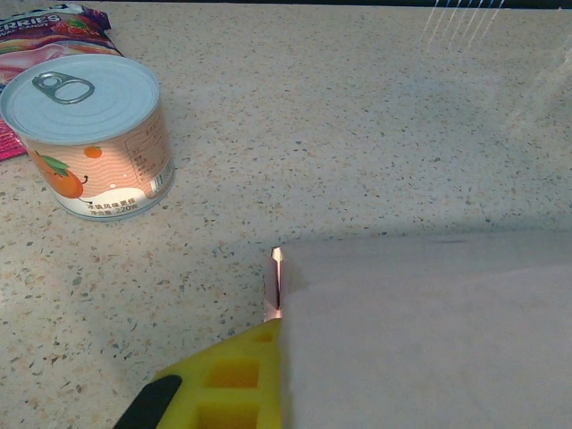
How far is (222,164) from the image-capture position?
0.798 ft

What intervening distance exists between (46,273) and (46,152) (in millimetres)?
65

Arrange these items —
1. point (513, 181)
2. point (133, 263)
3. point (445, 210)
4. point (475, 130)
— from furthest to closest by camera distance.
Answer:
point (475, 130) → point (513, 181) → point (445, 210) → point (133, 263)

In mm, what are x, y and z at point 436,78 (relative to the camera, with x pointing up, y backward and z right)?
(137, -350, 153)

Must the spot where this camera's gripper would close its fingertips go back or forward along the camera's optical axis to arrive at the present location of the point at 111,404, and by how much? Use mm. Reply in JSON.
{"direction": "forward", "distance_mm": 55}

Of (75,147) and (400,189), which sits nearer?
(75,147)

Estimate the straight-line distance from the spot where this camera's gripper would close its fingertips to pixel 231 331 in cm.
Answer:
8.8

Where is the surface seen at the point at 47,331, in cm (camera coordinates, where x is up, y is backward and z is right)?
(-5.6, -16.4, -11.3)

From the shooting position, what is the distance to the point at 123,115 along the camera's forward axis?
0.173 meters

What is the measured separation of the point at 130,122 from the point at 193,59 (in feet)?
0.604

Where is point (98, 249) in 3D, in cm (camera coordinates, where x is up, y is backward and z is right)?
(-2.0, -19.3, -10.5)

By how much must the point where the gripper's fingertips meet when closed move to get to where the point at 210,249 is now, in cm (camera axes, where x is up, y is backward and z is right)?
(1.4, -10.7, -4.5)

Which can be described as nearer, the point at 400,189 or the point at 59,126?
the point at 59,126

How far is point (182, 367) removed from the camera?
6.7cm

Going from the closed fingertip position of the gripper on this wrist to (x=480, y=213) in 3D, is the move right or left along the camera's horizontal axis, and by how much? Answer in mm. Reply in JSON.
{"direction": "right", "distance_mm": 134}

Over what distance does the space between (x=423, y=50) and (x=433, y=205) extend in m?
0.234

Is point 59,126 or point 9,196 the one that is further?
point 9,196

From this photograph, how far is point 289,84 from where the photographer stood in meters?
0.314

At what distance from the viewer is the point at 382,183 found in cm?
24.8

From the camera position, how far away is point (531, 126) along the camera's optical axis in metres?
0.313

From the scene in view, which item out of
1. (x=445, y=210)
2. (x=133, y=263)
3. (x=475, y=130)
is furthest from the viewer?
(x=475, y=130)

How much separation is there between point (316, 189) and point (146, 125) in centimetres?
11.4

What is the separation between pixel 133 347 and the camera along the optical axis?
16.3 centimetres

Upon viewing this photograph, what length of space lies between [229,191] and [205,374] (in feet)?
0.559

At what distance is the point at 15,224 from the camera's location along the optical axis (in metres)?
0.197

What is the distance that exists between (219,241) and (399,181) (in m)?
0.135

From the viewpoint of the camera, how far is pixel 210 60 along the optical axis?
32.7cm
